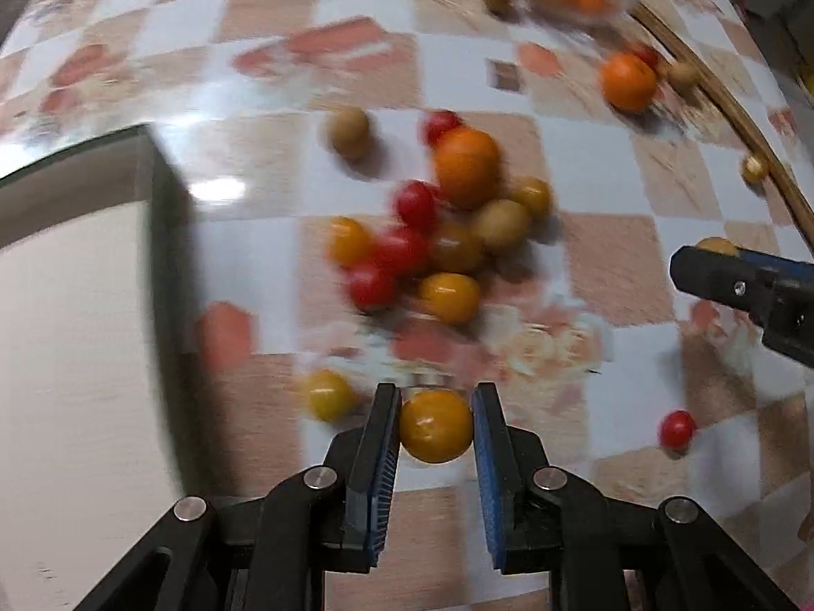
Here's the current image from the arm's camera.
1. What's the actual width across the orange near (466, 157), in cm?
Around 2.9cm, I'd say.
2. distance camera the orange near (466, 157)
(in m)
Somewhere near 0.181m.
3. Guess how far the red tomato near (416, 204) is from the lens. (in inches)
7.4in from the camera.
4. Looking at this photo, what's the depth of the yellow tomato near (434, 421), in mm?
The yellow tomato near (434, 421) sits about 109mm away.
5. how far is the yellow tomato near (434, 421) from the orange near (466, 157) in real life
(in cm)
~11.7cm
